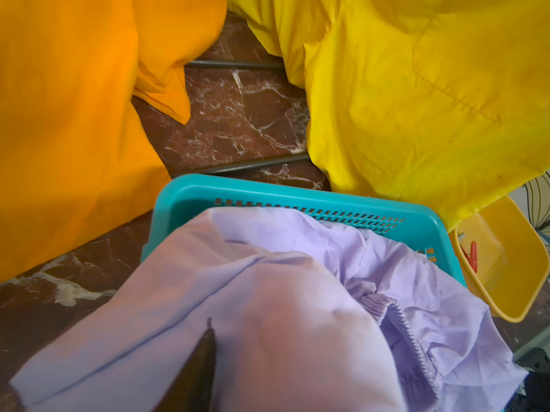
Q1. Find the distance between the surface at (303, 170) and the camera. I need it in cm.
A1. 40 centimeters

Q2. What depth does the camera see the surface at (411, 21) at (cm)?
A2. 27 centimeters

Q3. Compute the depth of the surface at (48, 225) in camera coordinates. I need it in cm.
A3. 22 centimeters

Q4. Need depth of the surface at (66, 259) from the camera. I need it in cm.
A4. 23 centimeters

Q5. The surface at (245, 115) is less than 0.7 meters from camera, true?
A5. Yep

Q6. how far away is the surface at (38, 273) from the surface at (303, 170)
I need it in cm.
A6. 36 centimeters

